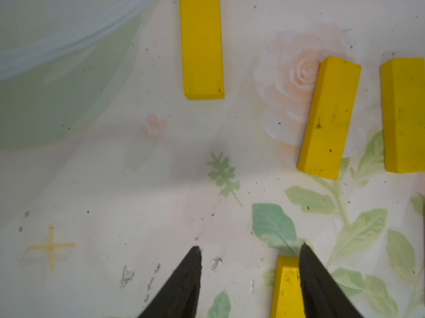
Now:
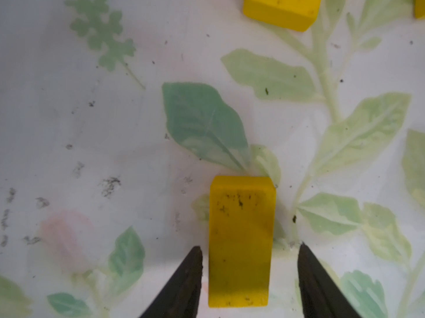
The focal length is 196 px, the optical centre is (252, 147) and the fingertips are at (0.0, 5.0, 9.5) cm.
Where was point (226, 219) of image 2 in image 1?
[288, 285]
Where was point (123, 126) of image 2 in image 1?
[228, 227]
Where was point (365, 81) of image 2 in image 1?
[362, 202]
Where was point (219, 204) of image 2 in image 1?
[286, 276]
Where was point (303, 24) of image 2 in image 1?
[329, 177]
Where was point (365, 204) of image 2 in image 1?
[366, 275]
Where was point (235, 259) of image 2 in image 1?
[292, 312]
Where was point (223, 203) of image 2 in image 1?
[288, 275]
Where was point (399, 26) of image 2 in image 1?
[378, 174]
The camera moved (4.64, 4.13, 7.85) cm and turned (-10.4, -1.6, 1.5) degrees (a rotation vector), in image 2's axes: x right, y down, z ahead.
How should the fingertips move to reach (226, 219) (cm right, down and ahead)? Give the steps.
Same point in image 1: (288, 285)
Lens distortion: small
With the camera's turn undone = (288, 285) rotated by (10.4, 1.6, -1.5) degrees = (293, 237)
Disparity in x = 293 - 226 = 67 px
Pixels from centre = 293 - 252 = 41 px
Depth = (focal length * move right - pixels from centre * move ahead) / disparity = (196 * 4.64 - 41 * 7.85) / 67 = (909.44 - 321.85) / 67 = 587.59 / 67 = 8.8 cm
Right of the camera ~ -1.2 cm
Down from the camera ~ 3.0 cm
From the fingertips = (right, down, depth) - fingertips = (-1.2, 3.0, 8.8) - (0.0, 5.0, 9.5) = (-1.2, -2.0, -0.7) cm
Is that point where the fingertips would close? no
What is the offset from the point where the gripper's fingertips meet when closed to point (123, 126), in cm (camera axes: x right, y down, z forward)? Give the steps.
Same point in image 1: (228, 227)
Lens distortion: small
With the camera's turn undone = (228, 227) rotated by (10.4, 1.6, -1.5) degrees = (236, 188)
Disparity in x = 236 - 123 = 113 px
Pixels from centre = 236 - 252 = -16 px
Depth = (focal length * move right - pixels from centre * move ahead) / disparity = (196 * 4.64 - (-16) * 7.85) / 113 = (909.44 - (-125.6)) / 113 = 1035.04 / 113 = 9.2 cm
Right of the camera = (x - centre x) * depth / focal length = (123 - 252) * 9.2 / 196 = -6.1 cm
Down from the camera = (y - centre y) * depth / focal length = (126 - 147) * 9.2 / 196 = -1.0 cm
From the fingertips = (right, down, depth) - fingertips = (-6.1, -1.0, 9.2) - (0.0, 5.0, 9.5) = (-6.1, -6.0, -0.3) cm
Is that point where the fingertips would close? no
